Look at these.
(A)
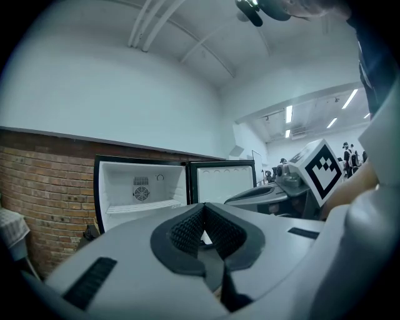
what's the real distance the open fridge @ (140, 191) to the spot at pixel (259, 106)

195.4cm

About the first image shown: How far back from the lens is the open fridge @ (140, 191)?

49.3cm

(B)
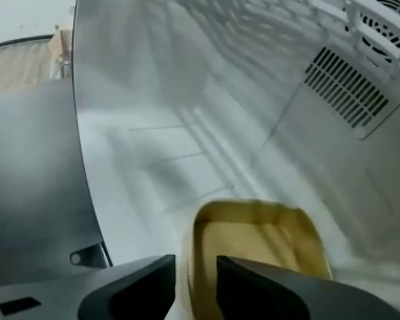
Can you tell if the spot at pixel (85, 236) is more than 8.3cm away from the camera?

Yep

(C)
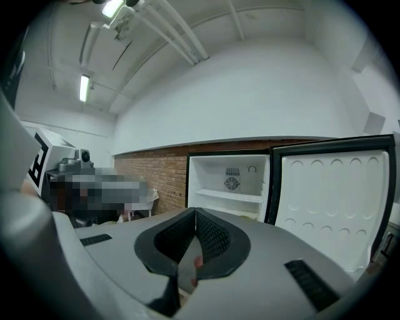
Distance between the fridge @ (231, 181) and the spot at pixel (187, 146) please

81.3cm

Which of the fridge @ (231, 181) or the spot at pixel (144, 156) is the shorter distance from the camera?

The fridge @ (231, 181)

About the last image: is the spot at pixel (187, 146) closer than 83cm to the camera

Nope

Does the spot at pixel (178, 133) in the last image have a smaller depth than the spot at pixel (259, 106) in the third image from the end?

Yep

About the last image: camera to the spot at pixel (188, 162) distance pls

52.7cm

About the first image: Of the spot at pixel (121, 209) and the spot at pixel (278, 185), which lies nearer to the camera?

The spot at pixel (278, 185)

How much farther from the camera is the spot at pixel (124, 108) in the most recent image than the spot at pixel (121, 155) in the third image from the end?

190.1cm

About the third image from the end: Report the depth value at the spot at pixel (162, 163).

42.2cm

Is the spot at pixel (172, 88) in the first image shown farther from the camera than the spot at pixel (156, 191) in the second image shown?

Yep

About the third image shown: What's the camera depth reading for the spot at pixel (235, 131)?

82.7cm

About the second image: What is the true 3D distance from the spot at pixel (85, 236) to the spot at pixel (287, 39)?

33.0cm

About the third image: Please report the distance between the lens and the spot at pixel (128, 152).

195.0cm

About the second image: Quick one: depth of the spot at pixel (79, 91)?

17.7cm

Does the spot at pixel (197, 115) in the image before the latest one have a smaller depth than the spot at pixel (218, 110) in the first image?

Yep

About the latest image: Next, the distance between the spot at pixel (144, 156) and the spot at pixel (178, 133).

108.1cm

